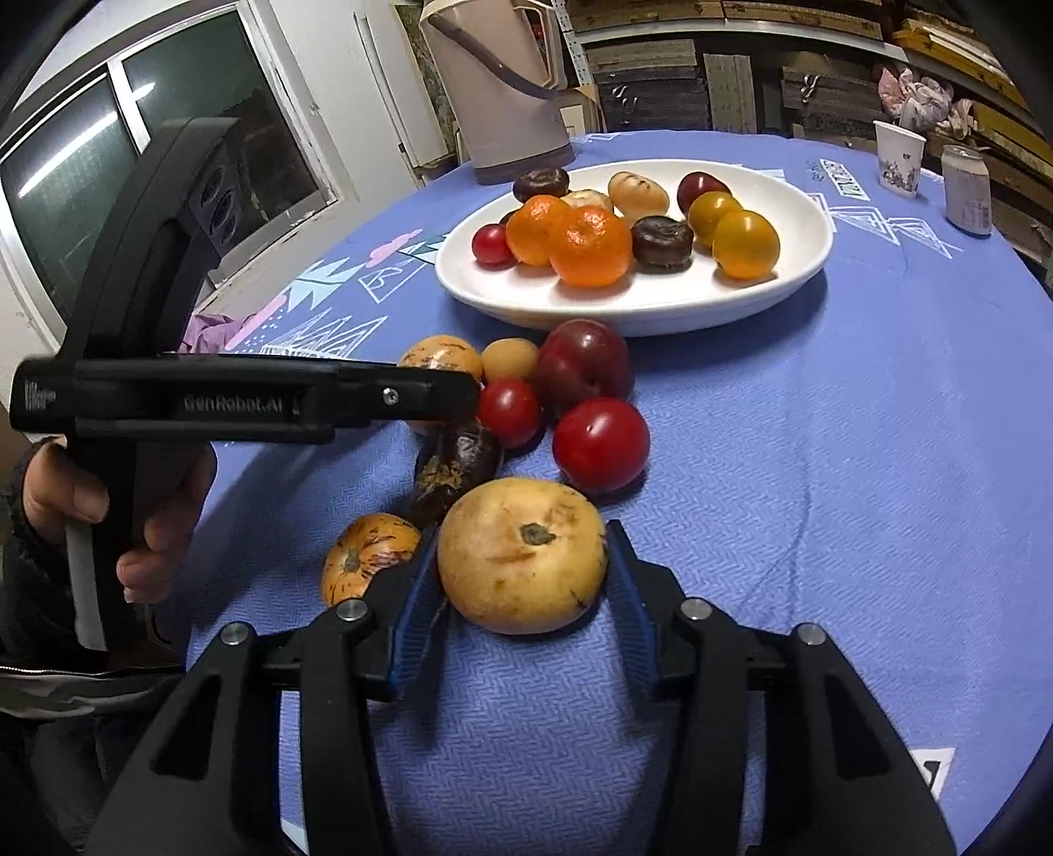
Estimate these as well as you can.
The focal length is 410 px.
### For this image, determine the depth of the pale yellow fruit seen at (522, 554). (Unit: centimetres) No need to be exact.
10

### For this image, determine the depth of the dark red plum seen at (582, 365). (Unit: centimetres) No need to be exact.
14

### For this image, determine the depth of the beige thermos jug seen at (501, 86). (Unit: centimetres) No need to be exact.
39

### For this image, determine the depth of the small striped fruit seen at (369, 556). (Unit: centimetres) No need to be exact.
12

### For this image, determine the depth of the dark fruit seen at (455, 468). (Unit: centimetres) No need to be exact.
14

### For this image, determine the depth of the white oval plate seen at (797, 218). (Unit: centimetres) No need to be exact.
19

